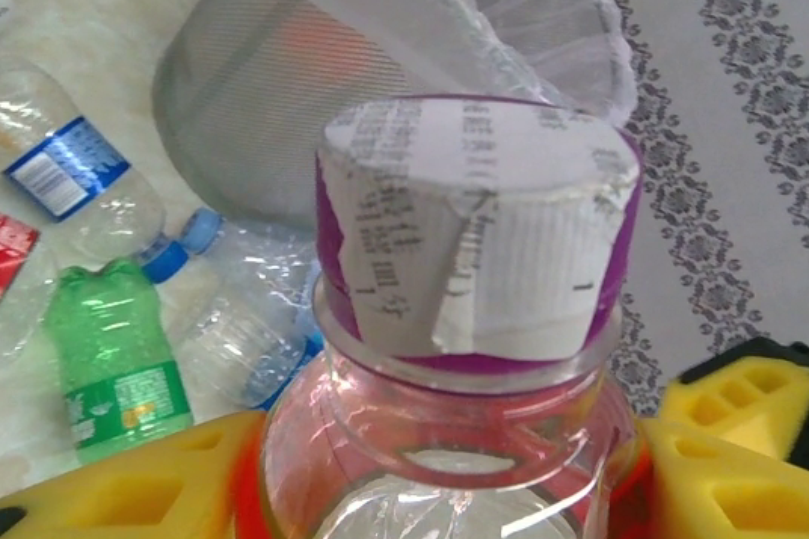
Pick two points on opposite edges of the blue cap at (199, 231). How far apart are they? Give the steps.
Actual span ≈ 3.2 cm
Edges: (190, 251), (211, 209)
Span in the image = √((211 − 190)² + (251 − 209)²) = 47 px
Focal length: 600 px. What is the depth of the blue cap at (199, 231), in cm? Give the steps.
Depth = focal length × actual span / span in the image = 600 × 3.2 / 47 = 40.9 cm
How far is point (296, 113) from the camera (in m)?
0.377
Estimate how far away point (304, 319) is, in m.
0.453
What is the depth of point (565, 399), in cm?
6.9
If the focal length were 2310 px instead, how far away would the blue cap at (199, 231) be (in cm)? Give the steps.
Depth = focal length × actual span / span in the image = 2310 × 3.2 / 47 = 157.3 cm
